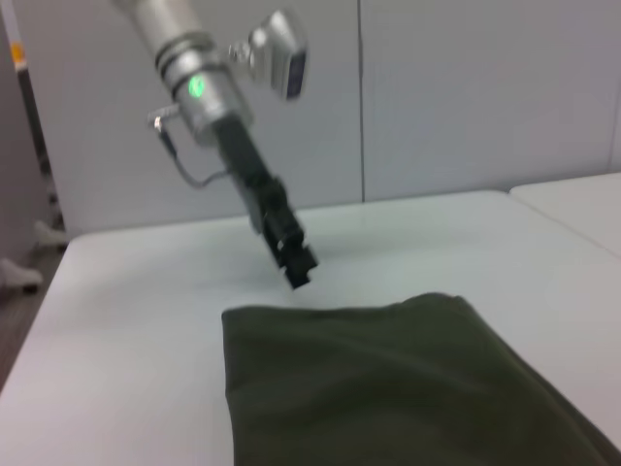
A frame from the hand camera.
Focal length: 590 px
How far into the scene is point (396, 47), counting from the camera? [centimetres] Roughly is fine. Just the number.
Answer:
77
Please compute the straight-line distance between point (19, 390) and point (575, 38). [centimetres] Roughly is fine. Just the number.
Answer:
80
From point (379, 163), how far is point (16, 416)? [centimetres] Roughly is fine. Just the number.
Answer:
55
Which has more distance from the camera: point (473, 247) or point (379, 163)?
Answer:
point (379, 163)
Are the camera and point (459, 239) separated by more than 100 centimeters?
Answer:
No
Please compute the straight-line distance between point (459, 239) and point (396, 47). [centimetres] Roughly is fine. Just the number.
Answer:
27
